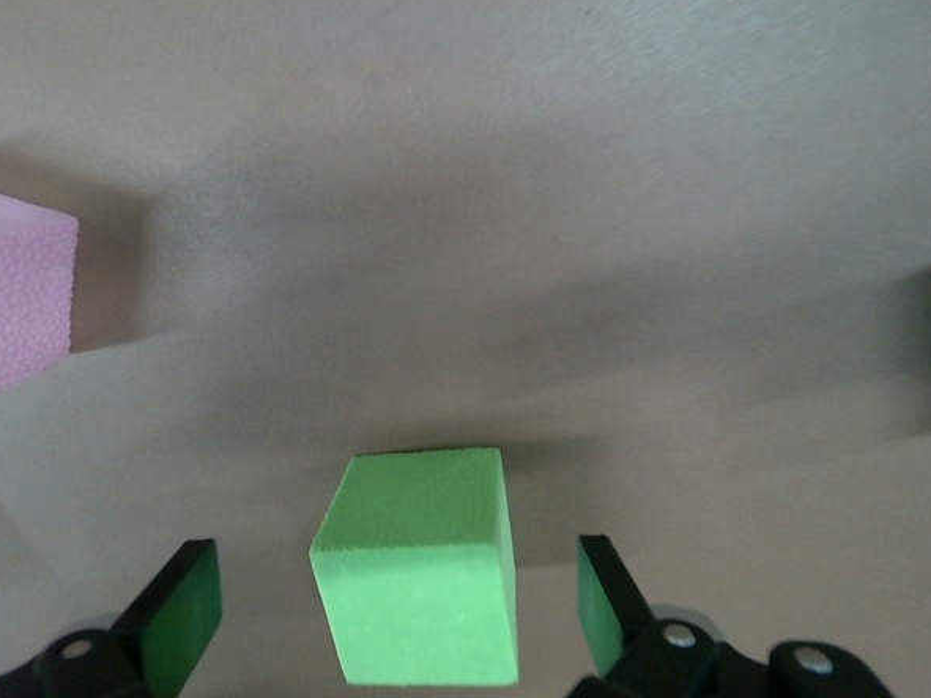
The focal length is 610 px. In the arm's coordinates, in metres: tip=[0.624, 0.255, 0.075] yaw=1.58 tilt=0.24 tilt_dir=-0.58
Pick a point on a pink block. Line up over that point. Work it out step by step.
Pink block: pixel (3, 252)
Spot straight below the gripper: (438, 411)
Offset right in the image ≈ -0.138 m
Offset up in the image ≈ 0.068 m
Image right, in the arm's axes = (cos(yaw), sin(yaw)) = (cos(1.58), sin(1.58)) = (-0.009, 1.000)
Image up, in the arm's axes = (-sin(yaw), cos(yaw)) = (-1.000, -0.009)
Move = offset right × image right + offset up × image up = -0.138 × (-0.009, 1.000) + 0.068 × (-1.000, -0.009) = (-0.067, -0.139) m
Goal = tip + move = (0.624, 0.255) + (-0.067, -0.139) = (0.557, 0.116) m
Length of the move = √((-0.067)² + (-0.139)²) = 0.154 m
Lined up before moving (within 0.02 m)? 0.154 ≥ 0.02, so no
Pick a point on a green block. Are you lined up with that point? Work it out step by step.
Green block: pixel (413, 544)
Spot straight below the gripper: (438, 411)
Offset right in the image ≈ 0.000 m
Offset up in the image ≈ -0.018 m
Image right, in the arm's axes = (cos(yaw), sin(yaw)) = (cos(1.58), sin(1.58)) = (-0.009, 1.000)
Image up, in the arm's axes = (-sin(yaw), cos(yaw)) = (-1.000, -0.009)
Move = offset right × image right + offset up × image up = 0.000 × (-0.009, 1.000) + (-0.018) × (-1.000, -0.009) = (0.018, 0.000) m
Goal = tip + move = (0.624, 0.255) + (0.018, 0.000) = (0.642, 0.255) m
Length of the move = √(0.018² + 0.000²) = 0.018 m
Lined up (within 0.02 m)? 0.018 < 0.02, so yes
